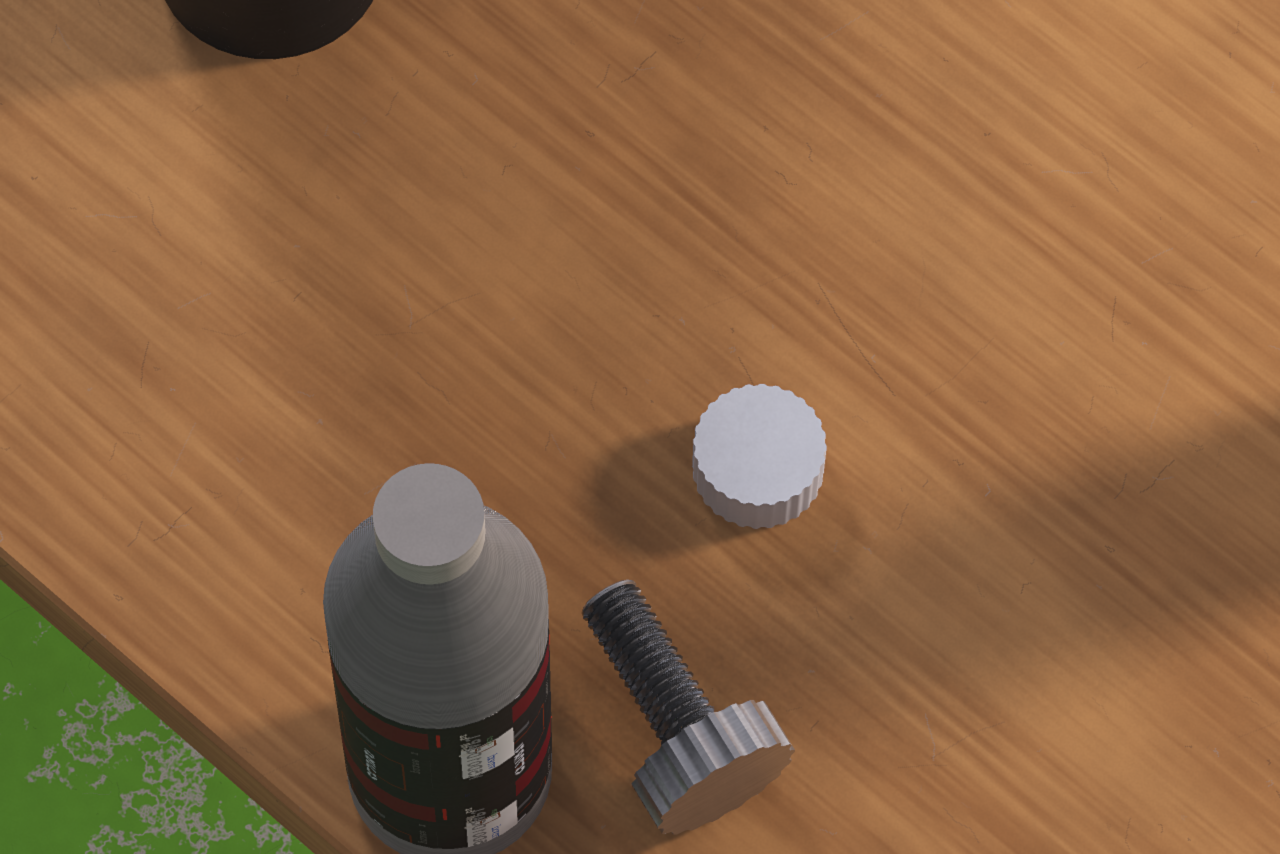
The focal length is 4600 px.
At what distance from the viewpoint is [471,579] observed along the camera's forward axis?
125.3cm

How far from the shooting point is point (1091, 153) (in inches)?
59.27

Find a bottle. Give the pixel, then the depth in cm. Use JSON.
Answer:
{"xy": [441, 668], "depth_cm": 126.8}

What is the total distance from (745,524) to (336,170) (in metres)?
0.182

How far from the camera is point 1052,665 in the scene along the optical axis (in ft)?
4.697

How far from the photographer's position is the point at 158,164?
1.501 metres

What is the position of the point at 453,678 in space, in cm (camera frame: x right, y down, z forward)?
(-5.2, 7.0, 127.1)

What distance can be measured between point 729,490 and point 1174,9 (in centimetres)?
23.7

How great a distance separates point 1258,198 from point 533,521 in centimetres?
26.2

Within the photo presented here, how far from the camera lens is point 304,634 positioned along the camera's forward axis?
143.4cm

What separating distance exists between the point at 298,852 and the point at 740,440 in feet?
2.611

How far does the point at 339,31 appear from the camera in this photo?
151.8 centimetres

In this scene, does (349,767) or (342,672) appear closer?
(342,672)

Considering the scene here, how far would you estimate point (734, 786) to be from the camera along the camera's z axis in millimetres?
1390

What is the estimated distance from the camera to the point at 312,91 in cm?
151.2

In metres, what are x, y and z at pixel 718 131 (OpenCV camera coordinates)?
(0.026, -0.097, 1.508)

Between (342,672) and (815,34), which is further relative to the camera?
(815,34)

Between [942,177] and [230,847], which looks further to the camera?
[230,847]
